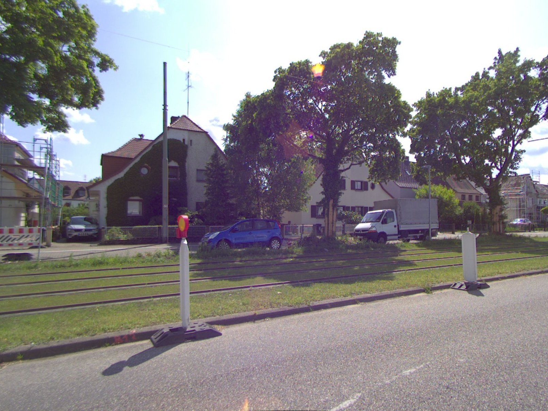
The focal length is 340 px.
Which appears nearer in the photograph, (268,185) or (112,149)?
(268,185)

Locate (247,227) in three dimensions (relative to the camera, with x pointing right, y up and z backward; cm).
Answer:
(-124, -99, -1588)

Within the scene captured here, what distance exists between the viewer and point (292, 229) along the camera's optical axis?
26.1 metres

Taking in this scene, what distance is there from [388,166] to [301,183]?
7.36 m

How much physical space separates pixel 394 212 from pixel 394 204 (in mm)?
471

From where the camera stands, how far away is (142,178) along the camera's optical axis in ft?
87.1

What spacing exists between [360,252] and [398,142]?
9020 mm

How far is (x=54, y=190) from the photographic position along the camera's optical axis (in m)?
31.4

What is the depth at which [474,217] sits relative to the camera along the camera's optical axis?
124 ft

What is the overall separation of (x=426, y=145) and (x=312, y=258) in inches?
838

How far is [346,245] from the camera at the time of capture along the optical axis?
641 inches

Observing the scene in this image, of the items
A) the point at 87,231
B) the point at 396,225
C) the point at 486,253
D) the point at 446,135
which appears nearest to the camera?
the point at 486,253

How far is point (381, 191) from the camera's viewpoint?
127ft

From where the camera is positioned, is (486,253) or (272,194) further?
(272,194)

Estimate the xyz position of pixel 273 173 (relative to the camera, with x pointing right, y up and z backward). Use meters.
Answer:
(-0.04, 2.46, -26.80)

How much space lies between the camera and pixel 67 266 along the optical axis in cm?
1073

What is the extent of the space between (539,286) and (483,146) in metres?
21.4

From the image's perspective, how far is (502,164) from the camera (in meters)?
26.5

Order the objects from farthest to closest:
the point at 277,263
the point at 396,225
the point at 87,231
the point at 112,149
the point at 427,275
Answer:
the point at 112,149
the point at 87,231
the point at 396,225
the point at 277,263
the point at 427,275

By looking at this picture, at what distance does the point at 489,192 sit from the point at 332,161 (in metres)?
16.4

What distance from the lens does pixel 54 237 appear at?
24.2 metres

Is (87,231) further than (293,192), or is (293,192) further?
(293,192)

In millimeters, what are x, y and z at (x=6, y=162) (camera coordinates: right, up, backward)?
(-16835, 2630, -22214)
